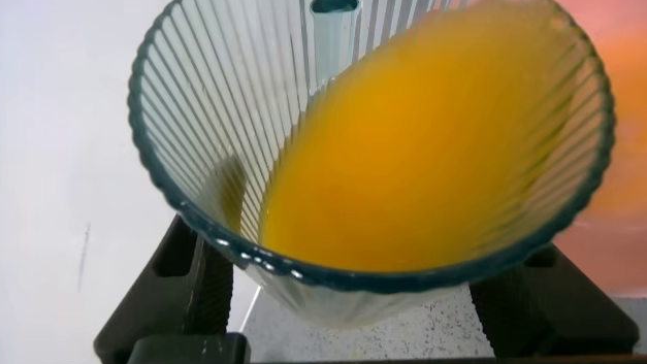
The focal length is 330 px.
lens-to-spot at pixel column 96, row 211 distance	32.3 centimetres
the spot at pixel column 39, row 95 z distance from camera	25.8 centimetres
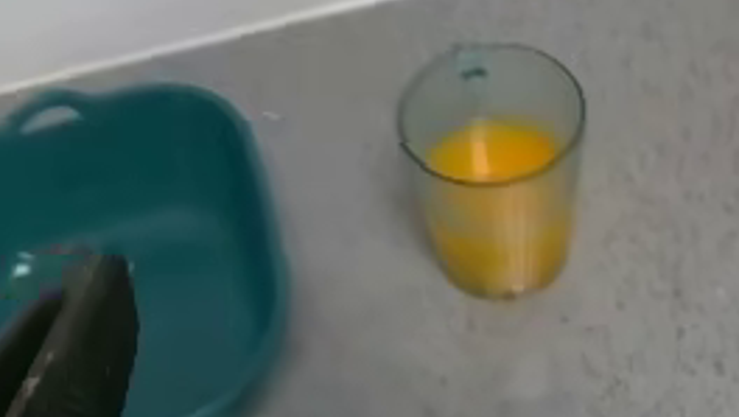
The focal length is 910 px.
lens-to-spot at pixel column 348, row 85 distance	58.7 centimetres
the spot at pixel column 709, row 20 z distance from camera	56.4 centimetres
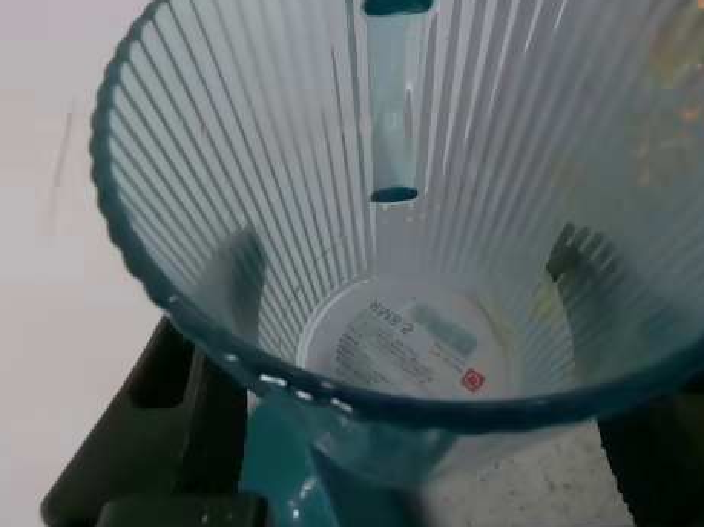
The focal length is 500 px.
lens-to-spot at pixel column 566, row 443 distance	25.2 centimetres
the spot at pixel column 595, row 513 z distance from camera	23.6 centimetres
